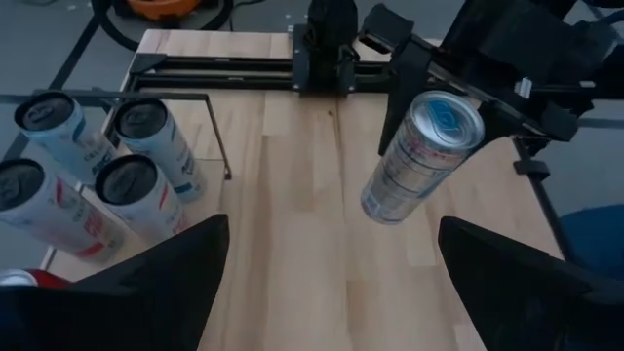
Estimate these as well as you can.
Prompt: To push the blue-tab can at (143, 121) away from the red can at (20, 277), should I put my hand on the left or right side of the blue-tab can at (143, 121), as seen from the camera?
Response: left

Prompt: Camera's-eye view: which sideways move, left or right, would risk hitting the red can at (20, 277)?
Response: left

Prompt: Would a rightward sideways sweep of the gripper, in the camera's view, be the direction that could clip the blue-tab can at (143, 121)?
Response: no

